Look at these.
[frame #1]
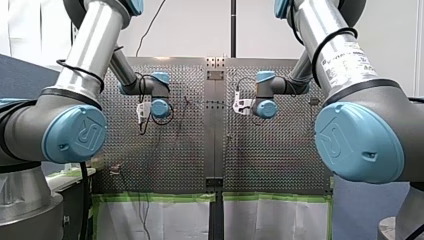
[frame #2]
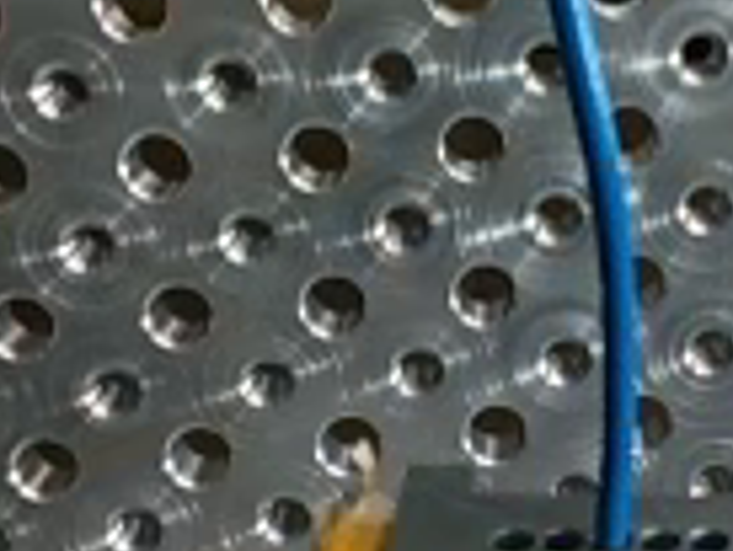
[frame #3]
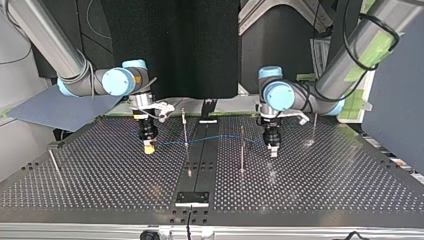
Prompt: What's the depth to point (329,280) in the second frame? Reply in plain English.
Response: Looks like 21.8 centimeters.

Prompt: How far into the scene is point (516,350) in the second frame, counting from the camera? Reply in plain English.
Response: Somewhere near 21.6 centimeters.

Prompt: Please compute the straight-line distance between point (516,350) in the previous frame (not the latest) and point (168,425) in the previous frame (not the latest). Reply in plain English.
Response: 4.7 centimeters

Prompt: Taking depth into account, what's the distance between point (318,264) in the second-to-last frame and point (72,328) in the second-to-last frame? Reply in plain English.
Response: Estimated: 3.3 centimeters.

